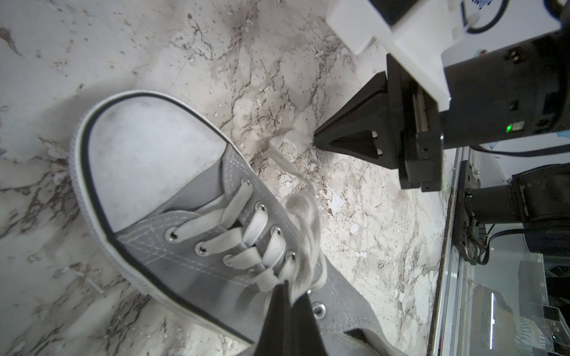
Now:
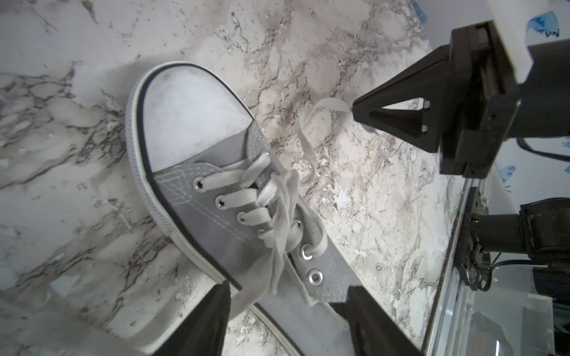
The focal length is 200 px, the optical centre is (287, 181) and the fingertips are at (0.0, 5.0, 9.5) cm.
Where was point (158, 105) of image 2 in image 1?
[107, 154]
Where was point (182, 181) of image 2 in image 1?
[151, 236]
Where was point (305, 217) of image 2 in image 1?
[299, 249]
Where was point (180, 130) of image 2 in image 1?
[139, 179]
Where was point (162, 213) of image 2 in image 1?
[134, 275]
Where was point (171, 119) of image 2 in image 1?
[125, 167]
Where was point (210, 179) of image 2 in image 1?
[184, 229]
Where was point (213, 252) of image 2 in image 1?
[202, 303]
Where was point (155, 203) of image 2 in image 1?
[124, 266]
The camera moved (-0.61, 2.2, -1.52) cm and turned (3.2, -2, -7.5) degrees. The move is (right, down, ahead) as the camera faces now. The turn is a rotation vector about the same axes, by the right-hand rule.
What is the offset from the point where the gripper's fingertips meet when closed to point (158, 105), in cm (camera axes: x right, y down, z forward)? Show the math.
Same point in image 1: (107, 154)
Lens distortion: small, but non-square pixels can throw off triangulation
Depth: about 10.9 cm
Right of the camera: about -7.0 cm
Down from the camera: about -3.9 cm
Offset = (right, down, depth) - fingertips = (-7.0, -3.9, 10.9) - (0.0, 5.0, 9.5) = (-7.0, -8.9, 1.4) cm
Between the fingers? no
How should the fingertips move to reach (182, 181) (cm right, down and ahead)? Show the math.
Same point in image 1: (151, 236)
Lens distortion: small
Corrected for the turn = (151, 236) rotated by (-3.2, 2, 7.5) degrees = (152, 229)
Shift in y = 229 - 181 = 48 px
Pixels from centre = 229 - 181 = 48 px
Depth = (focal length * move down - pixels from centre * move ahead) / shift = (200 * 2.2 - 48 * (-1.52)) / 48 = (440 - (-72.96)) / 48 = 512.96 / 48 = 10.7 cm
Right of the camera = (x - centre x) * depth / focal length = (182 - 287) * 10.7 / 200 = -5.6 cm
Down from the camera = (y - centre y) * depth / focal length = (181 - 181) * 10.7 / 200 = 0.0 cm
Offset = (right, down, depth) - fingertips = (-5.6, 0.0, 10.7) - (0.0, 5.0, 9.5) = (-5.6, -5.0, 1.2) cm
Between the fingers? no
